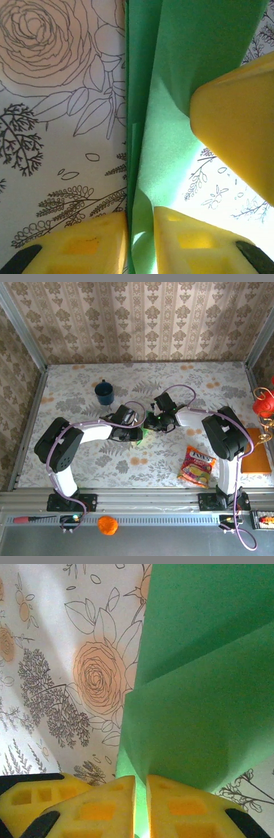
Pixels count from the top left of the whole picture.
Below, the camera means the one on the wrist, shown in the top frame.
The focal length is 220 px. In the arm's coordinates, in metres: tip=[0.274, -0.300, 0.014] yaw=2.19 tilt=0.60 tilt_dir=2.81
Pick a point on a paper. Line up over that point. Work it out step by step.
Paper: at (177, 69)
Going straight down, the gripper lands at: (137, 218)
Gap right in the image ≈ 0.013 m
Gap up in the image ≈ 0.060 m
Image right, in the arm's axes = (cos(yaw), sin(yaw)) = (cos(2.19), sin(2.19)) = (-0.580, 0.814)
Image up, in the arm's axes = (-sin(yaw), cos(yaw)) = (-0.814, -0.580)
Move = gap right · image right + gap up · image up = 0.013 · (-0.580, 0.814) + 0.060 · (-0.814, -0.580) = (-0.056, -0.024) m
New position = tip + move = (0.274, -0.300) + (-0.056, -0.024) = (0.218, -0.324) m
Distance to move = √((-0.056)² + (-0.024)²) = 0.061 m
Already lined up (within 0.02 m)? 0.061 ≥ 0.02, so no
